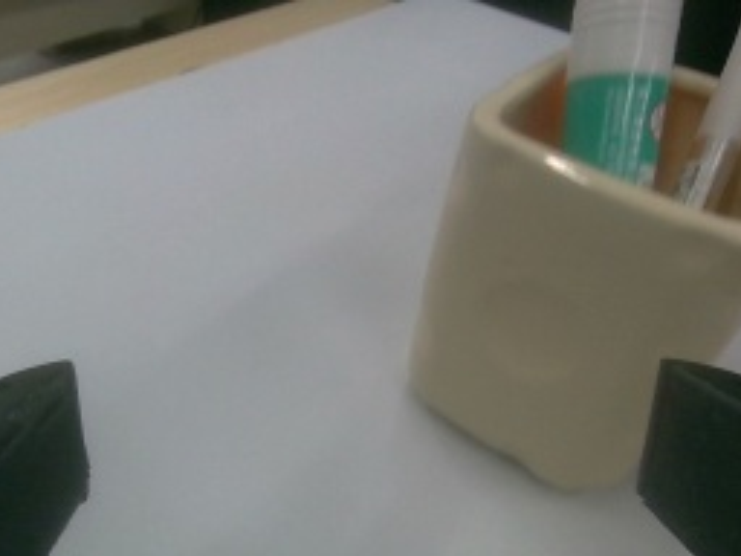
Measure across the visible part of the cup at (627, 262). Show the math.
Real size ≈ 7.7 cm
Endpoints: (460, 157), (737, 332)
Apparent size = √((737 − 460)² + (332 − 157)²) = 328 px
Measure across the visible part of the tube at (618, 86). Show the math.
Real size ≈ 2.6 cm
Endpoints: (565, 78), (668, 94)
Apparent size = √((668 − 565)² + (94 − 78)²) = 104 px
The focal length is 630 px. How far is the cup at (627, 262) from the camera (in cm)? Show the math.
Depth = focal length × real size ÷ apparent size = 630 × 7.7 ÷ 328 = 14.8 cm
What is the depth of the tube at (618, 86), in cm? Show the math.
Depth = focal length × real size ÷ apparent size = 630 × 2.6 ÷ 104 = 15.8 cm
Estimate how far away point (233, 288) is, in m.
0.27
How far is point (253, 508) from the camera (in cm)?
19.7
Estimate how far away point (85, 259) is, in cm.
27.7
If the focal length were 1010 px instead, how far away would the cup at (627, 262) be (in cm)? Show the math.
Depth = focal length × real size ÷ apparent size = 1010 × 7.7 ÷ 328 = 23.7 cm
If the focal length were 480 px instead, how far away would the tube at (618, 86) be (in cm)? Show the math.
Depth = focal length × real size ÷ apparent size = 480 × 2.6 ÷ 104 = 12.0 cm
